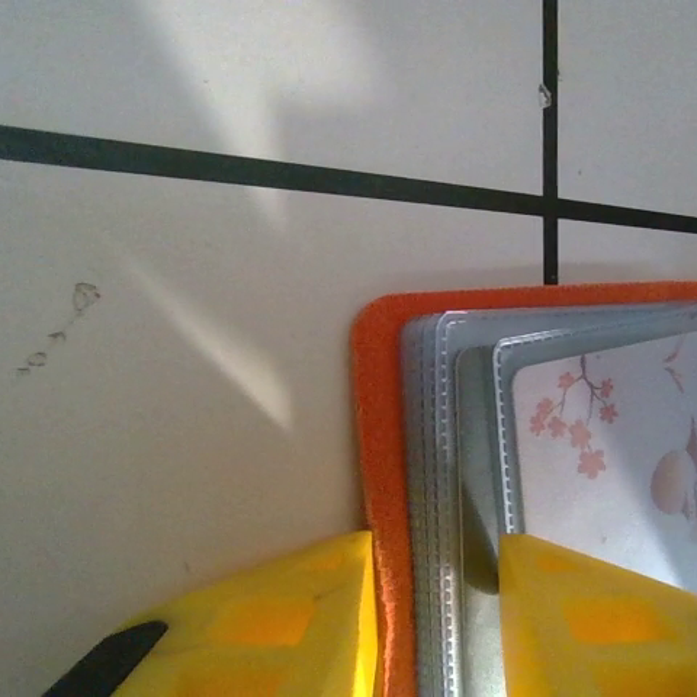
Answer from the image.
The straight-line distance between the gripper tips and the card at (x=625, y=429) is 1.8 in.
